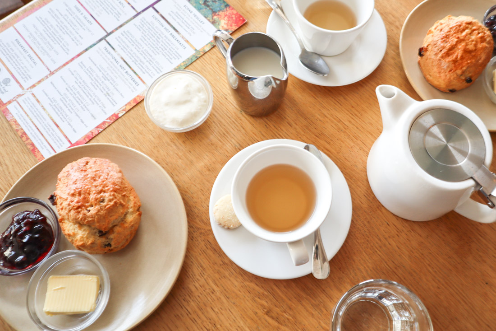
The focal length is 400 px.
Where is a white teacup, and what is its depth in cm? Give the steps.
Pixel: (302, 165)
Opposite edges: (267, 147), (307, 261)
Size in pixels = √((307 - 267)² + (261 - 147)²) = 121 px
True size ≈ 11.4 cm
Distance from the camera = focal length × true size / size in pixels = 400 × 11.4 / 121 = 37.7 cm
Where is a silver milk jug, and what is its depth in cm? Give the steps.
Pixel: (249, 85)
Opposite edges: (225, 30), (269, 113)
Size in pixels = √((269 - 225)² + (113 - 30)²) = 94 px
True size ≈ 10.1 cm
Distance from the camera = focal length × true size / size in pixels = 400 × 10.1 / 94 = 43.0 cm
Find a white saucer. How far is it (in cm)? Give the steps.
Pixel: (275, 251)
Opposite edges: (213, 231), (351, 216)
Size in pixels = √((351 - 213)² + (231 - 216)²) = 139 px
True size ≈ 14.2 cm
Distance from the camera = focal length × true size / size in pixels = 400 × 14.2 / 139 = 40.9 cm
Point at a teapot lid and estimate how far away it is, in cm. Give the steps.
Pixel: (447, 145)
Opposite edges: (414, 121), (479, 168)
Size in pixels = √((479 - 414)² + (168 - 121)²) = 80 px
True size ≈ 7.1 cm
Distance from the camera = focal length × true size / size in pixels = 400 × 7.1 / 80 = 35.5 cm
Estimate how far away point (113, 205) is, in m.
0.394
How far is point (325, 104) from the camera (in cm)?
47.7
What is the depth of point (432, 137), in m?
0.358
